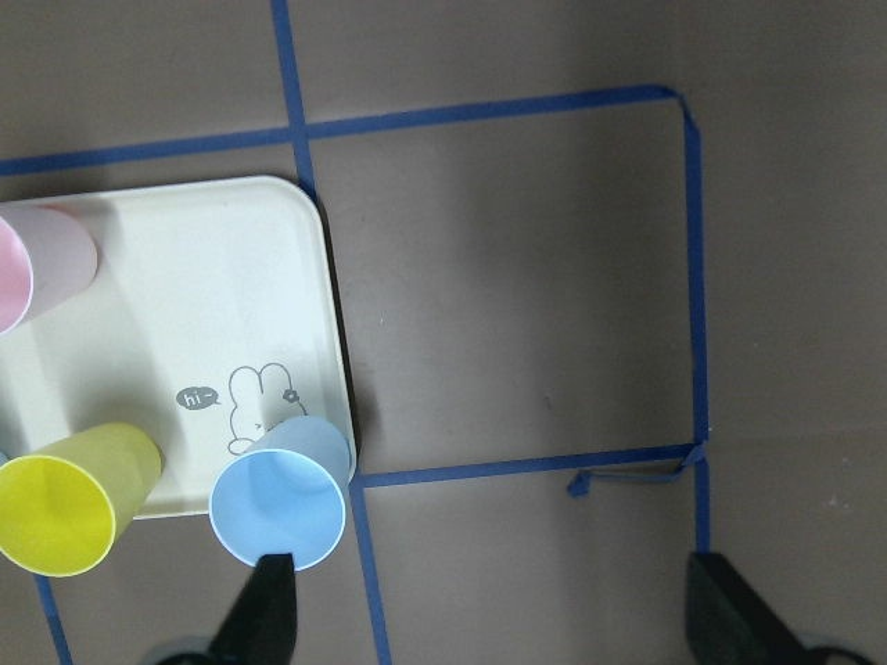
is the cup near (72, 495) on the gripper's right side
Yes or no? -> No
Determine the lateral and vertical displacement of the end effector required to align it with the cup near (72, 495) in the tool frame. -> 25.2 cm left, 7.2 cm down
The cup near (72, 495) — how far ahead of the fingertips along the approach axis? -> Around 23.9 cm
